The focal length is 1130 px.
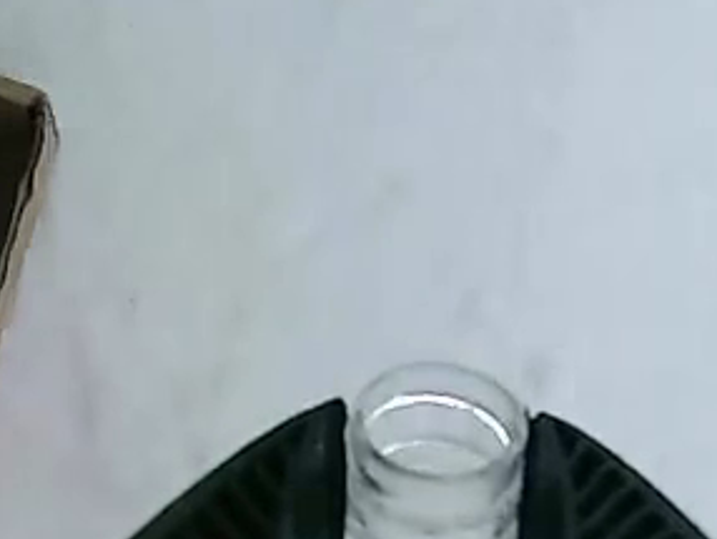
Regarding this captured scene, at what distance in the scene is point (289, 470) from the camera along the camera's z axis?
0.12 m

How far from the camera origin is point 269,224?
1.012 ft

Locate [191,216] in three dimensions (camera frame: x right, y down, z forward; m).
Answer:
(-0.044, -0.014, 0.305)

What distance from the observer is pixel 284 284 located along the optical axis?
0.31 m

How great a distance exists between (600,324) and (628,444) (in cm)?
3.6

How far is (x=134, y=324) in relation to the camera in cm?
30.0

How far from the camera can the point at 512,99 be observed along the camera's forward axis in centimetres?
32.5

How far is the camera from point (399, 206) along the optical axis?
315mm

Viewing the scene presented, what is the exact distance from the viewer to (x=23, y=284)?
0.29m

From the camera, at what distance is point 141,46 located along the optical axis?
307mm

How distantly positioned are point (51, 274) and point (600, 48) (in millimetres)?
166

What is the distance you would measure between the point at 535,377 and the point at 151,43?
13.7 centimetres

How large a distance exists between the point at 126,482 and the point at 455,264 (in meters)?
0.10

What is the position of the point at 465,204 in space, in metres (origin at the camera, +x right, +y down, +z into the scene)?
(0.030, -0.018, 0.319)

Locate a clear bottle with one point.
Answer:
(434, 444)
